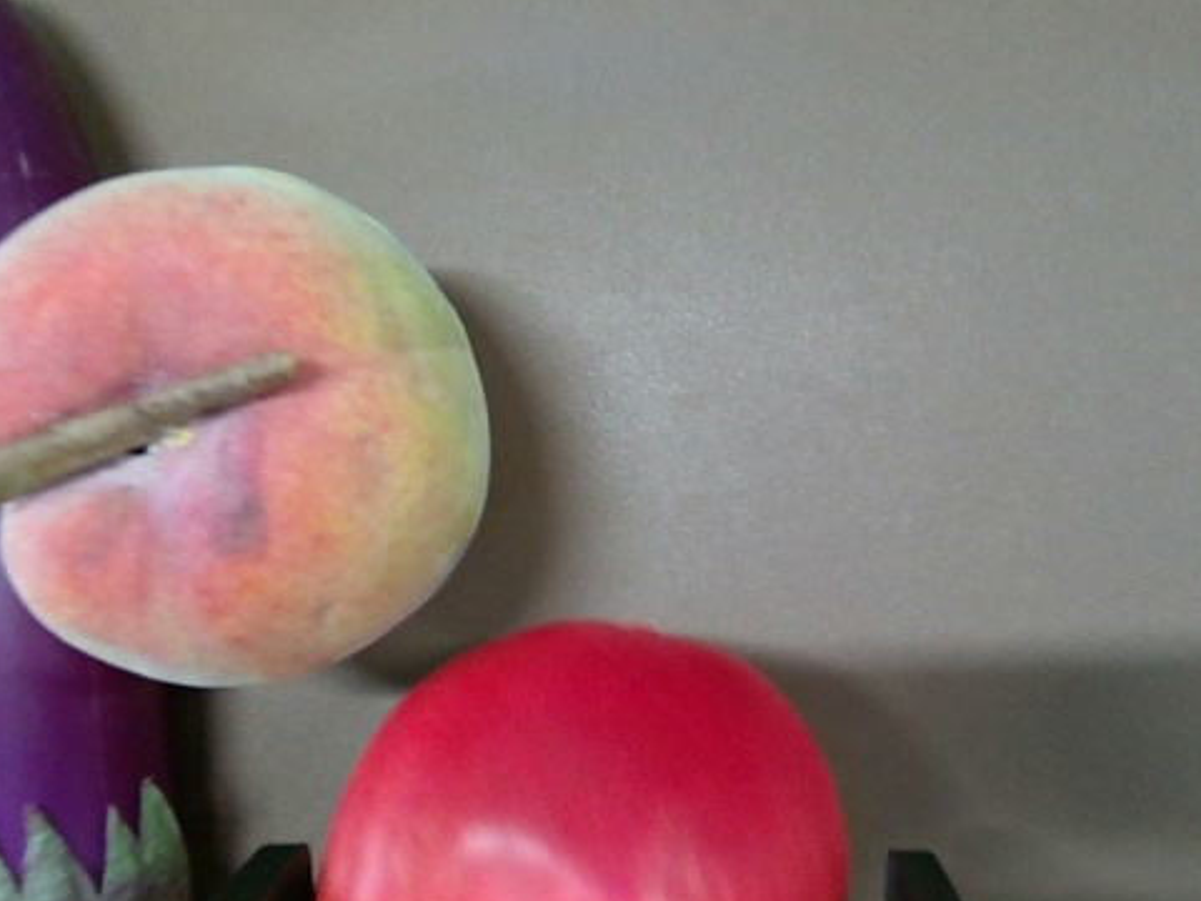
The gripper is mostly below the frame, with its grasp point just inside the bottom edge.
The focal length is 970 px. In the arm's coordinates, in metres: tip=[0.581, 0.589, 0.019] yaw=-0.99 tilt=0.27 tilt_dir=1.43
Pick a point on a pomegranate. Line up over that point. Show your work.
Pomegranate: at (579, 854)
Where the gripper would land: (610, 869)
Gap right in the image: about 0.009 m, after correcting for the viewing angle (in raw pixels, the point is left of the landing spot)
Gap up in the image: about 0.016 m
Image right, in the arm's axes = (cos(yaw), sin(yaw)) = (cos(-0.99), sin(-0.99)) = (0.549, -0.836)
Image up, in the arm's axes = (-sin(yaw), cos(yaw)) = (0.836, 0.549)
Move = gap right * image right + gap up * image up = 0.009 * (0.549, -0.836) + 0.016 * (0.836, 0.549) = (0.018, 0.001) m
Goal = tip + move = (0.581, 0.589) + (0.018, 0.001) = (0.599, 0.590) m
Length of the move = sqrt(0.018^2 + 0.001^2) = 0.018 m
Lined up already (within 0.02 m)? 0.018 < 0.02, so yes
